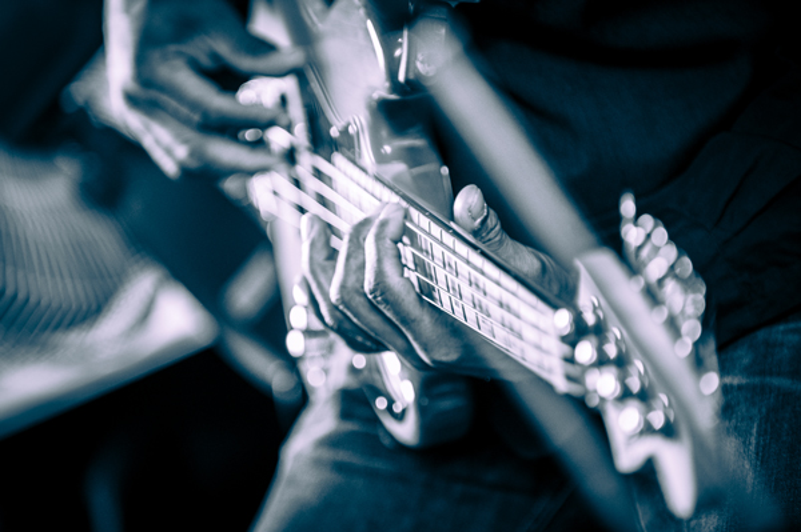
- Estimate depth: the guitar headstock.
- The depth is 0.395 metres.
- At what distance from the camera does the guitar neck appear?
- Approximately 0.420 metres.
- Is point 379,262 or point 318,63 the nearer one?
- Point 379,262, it seems.
